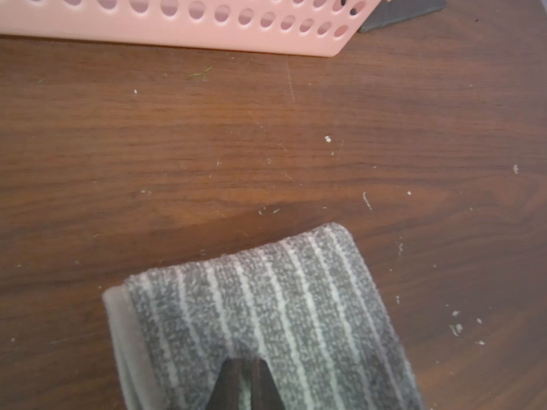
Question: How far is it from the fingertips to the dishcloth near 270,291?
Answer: Close to 2.6 cm.

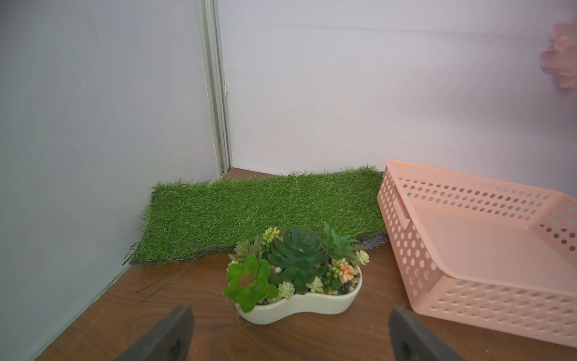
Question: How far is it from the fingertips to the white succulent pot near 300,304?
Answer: Close to 16.3 cm.

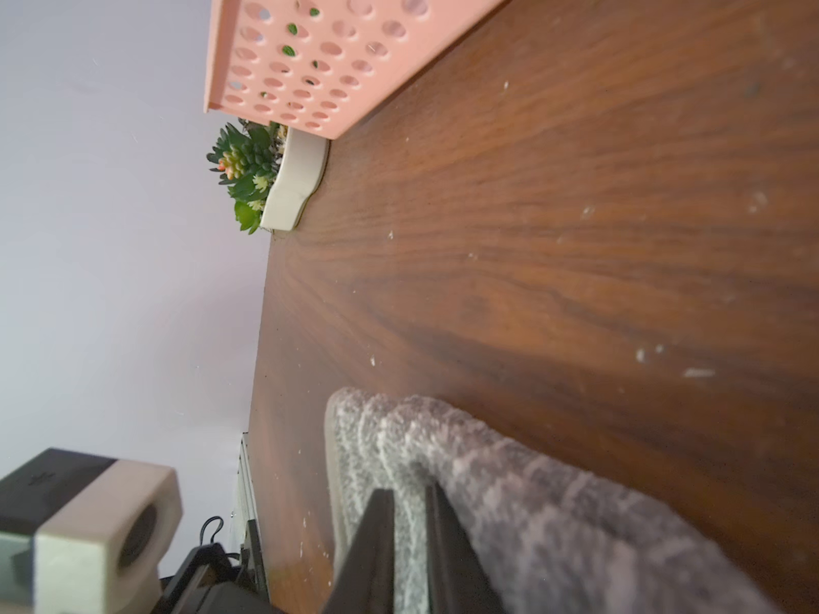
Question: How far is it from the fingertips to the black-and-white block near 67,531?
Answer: Close to 9.5 cm.

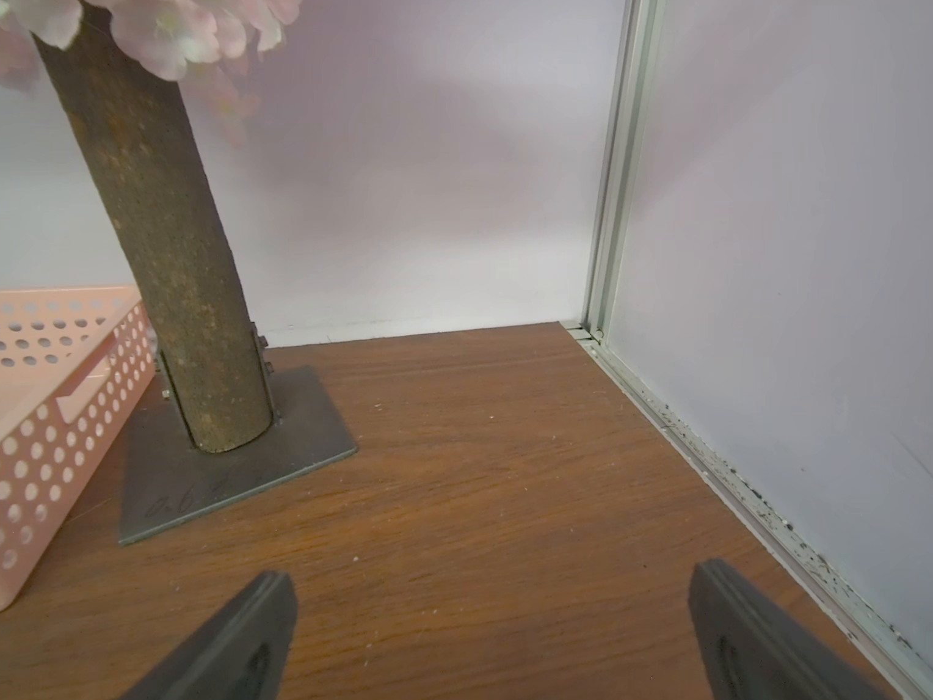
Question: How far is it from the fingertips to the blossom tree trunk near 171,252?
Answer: Close to 25.5 cm.

